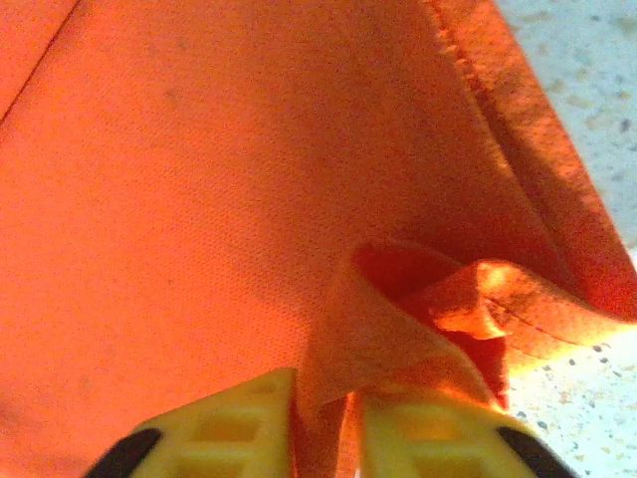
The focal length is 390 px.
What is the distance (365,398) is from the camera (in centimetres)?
7.4

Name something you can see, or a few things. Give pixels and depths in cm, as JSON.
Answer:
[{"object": "orange t-shirt", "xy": [200, 199], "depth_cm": 11.0}]

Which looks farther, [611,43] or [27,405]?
[27,405]

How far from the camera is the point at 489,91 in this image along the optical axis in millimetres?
75

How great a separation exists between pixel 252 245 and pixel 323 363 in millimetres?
44

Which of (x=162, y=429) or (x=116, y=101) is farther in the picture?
(x=116, y=101)

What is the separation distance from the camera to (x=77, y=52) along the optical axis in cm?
10.5

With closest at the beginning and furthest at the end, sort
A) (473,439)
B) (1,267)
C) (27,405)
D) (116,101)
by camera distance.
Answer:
(473,439), (116,101), (1,267), (27,405)

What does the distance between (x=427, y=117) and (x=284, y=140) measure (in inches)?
1.33

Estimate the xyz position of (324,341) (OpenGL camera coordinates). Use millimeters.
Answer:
(1, -20, -81)

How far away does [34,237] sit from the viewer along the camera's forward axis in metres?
0.143

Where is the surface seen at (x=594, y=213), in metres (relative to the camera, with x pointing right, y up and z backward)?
(0.054, 0.006, -0.076)

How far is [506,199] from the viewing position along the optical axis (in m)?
0.080

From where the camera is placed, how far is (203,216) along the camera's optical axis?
11.1cm

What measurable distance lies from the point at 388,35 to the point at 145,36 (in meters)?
0.062

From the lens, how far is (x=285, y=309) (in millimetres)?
113

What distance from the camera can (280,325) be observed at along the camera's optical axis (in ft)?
0.382

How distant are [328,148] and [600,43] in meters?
0.054
